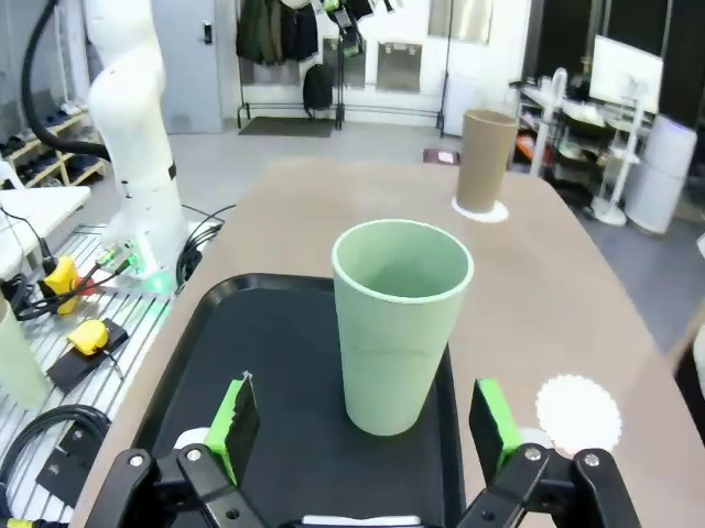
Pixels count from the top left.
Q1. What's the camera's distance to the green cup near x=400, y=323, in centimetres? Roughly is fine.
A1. 22 cm

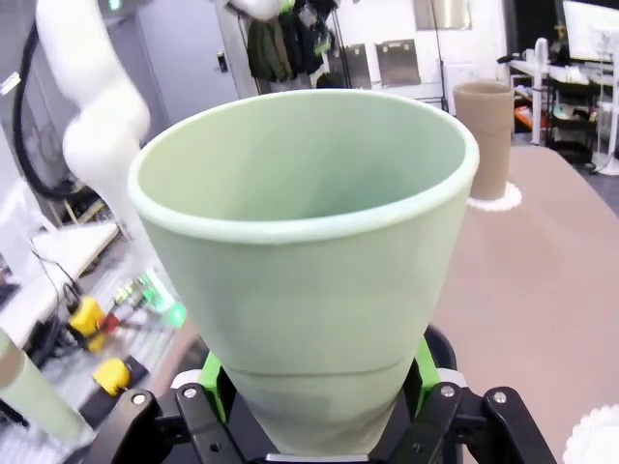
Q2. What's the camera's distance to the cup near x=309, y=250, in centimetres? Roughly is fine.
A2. 5 cm

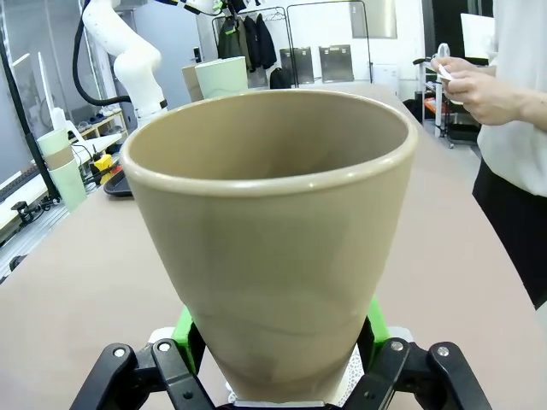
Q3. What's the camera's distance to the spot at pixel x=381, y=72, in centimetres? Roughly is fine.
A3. 360 cm

